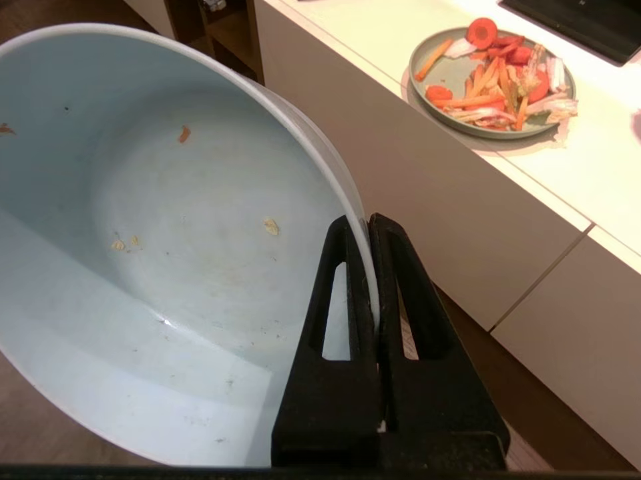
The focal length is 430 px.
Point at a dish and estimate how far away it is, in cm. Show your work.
Pixel: (512, 65)
Edge pixels: (417, 48), (565, 119)
Apparent size = √((565 − 417)² + (119 − 48)²) = 164 px
Real size ≈ 20.2 cm
Distance from the camera = focal length × real size / apparent size = 430 × 20.2 / 164 = 53.0 cm
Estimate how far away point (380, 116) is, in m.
0.586
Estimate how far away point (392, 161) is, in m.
0.627
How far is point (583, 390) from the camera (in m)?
0.590
